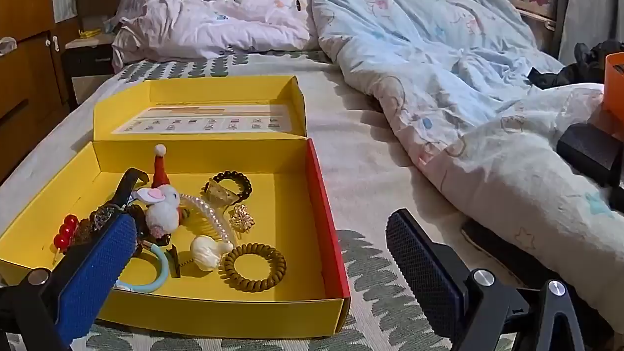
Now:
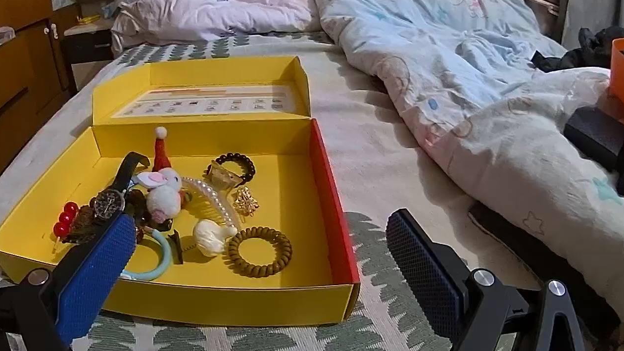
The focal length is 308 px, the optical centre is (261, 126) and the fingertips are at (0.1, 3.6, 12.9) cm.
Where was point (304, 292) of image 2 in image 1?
[297, 306]
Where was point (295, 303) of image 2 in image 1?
[288, 316]
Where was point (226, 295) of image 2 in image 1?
[221, 307]
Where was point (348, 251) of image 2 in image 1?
[340, 267]
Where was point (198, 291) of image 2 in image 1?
[195, 303]
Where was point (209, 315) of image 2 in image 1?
[204, 326]
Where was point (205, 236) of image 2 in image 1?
[202, 251]
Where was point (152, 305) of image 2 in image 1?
[150, 316]
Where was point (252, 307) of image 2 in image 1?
[246, 319]
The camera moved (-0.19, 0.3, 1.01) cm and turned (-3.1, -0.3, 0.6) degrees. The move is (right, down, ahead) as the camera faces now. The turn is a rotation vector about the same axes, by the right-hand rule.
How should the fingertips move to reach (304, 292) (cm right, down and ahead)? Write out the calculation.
Match in image 1: (297, 306)
Lens distortion: too large to triangulate
Depth ≈ 17.4 cm
Right of the camera ≈ 2.7 cm
Down from the camera ≈ 10.6 cm
Offset = (right, down, depth) - fingertips = (2.7, 10.6, 17.4) - (0.1, 3.6, 12.9) = (2.6, 7.0, 4.5) cm
Would the fingertips close on that exact spot? no
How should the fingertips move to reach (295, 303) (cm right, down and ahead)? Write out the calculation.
Match in image 1: (288, 316)
Lens distortion: too large to triangulate
Depth ≈ 17.9 cm
Right of the camera ≈ 2.3 cm
Down from the camera ≈ 11.7 cm
Offset = (right, down, depth) - fingertips = (2.3, 11.7, 17.9) - (0.1, 3.6, 12.9) = (2.2, 8.1, 5.0) cm
Would the fingertips close on that exact spot? no
